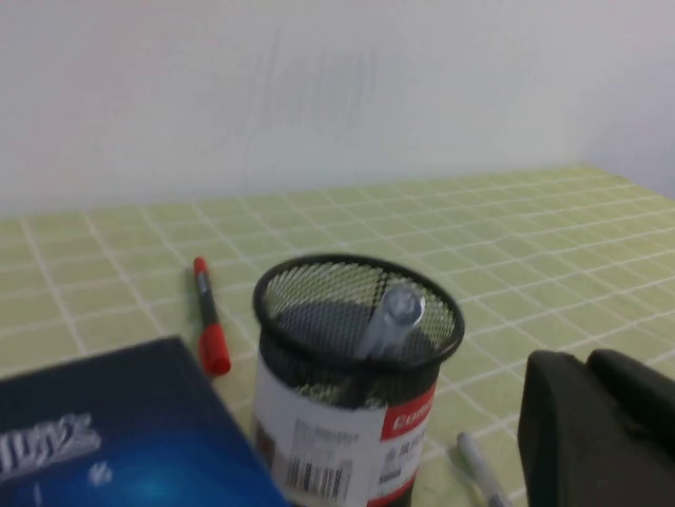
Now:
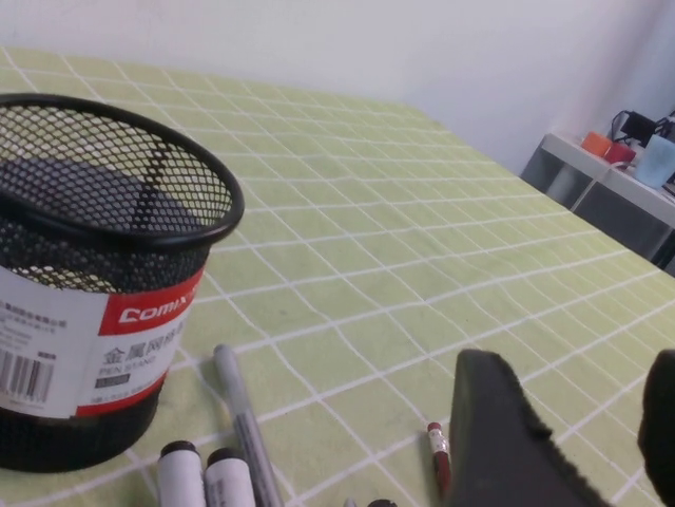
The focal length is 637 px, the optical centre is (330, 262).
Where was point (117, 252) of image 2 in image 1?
[390, 378]
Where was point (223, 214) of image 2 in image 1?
[449, 332]
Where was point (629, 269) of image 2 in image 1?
out of view
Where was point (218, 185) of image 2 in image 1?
[442, 307]
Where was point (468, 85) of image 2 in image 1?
[646, 128]
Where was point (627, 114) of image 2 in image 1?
out of view
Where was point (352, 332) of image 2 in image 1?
hidden
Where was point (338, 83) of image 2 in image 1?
[510, 160]
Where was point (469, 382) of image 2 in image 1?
on the gripper
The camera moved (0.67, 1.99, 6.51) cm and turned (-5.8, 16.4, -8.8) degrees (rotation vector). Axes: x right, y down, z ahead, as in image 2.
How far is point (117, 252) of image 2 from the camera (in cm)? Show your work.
Match in image 1: (390, 378)
Lens distortion: small
With the camera's turn undone = (390, 378) rotated by (5.8, -16.4, 8.8) degrees = (193, 307)
Parallax in x = 193 - 117 = 76 px
Pixels from centre = 193 - 330 = -137 px
Depth = (focal length * move right - pixels from centre * move ahead) / parallax = (637 * 0.67 - (-137) * 6.51) / 76 = (426.79 - (-891.87)) / 76 = 1318.66 / 76 = 17.4 cm
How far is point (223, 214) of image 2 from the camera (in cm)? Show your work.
Match in image 1: (449, 332)
Lens distortion: small
With the camera's turn undone = (449, 332) rotated by (5.8, -16.4, 8.8) degrees = (259, 270)
Parallax in y = 270 - 214 = 56 px
Pixels from centre = 270 - 262 = 8 px
Depth = (focal length * move down - pixels from centre * move ahead) / parallax = (637 * 1.99 - 8 * 6.51) / 56 = (1267.63 - 52.08) / 56 = 1215.55 / 56 = 21.7 cm
